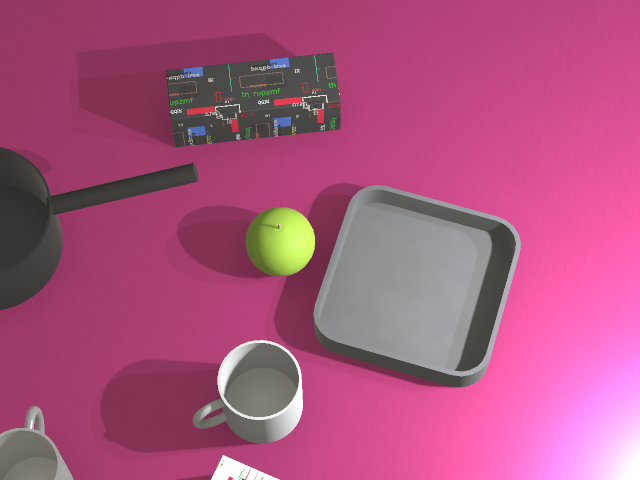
- What depth would a depth sensor at the camera report for the box seen at x=254, y=99? Give it in feet. Just the number.
= 6.0
- What depth would a depth sensor at the camera report for the mug seen at x=257, y=393? Give it in feet. Just the number.
= 5.7
- What depth would a depth sensor at the camera report for the tray seen at x=417, y=286? Give it in feet. Just the number.
= 5.9
- What depth would a depth sensor at the camera report for point x=55, y=210? Give it in feet. Just the number.
= 5.7
- What depth would a depth sensor at the camera report for point x=523, y=183? Give it in feet. Just the number.
= 6.1
- What depth would a depth sensor at the camera report for point x=7, y=124? Give it in feet. Just the number.
= 6.2
- Tell me the distance between the camera and point x=22, y=286. Give it in feet. Just the number.
= 5.7
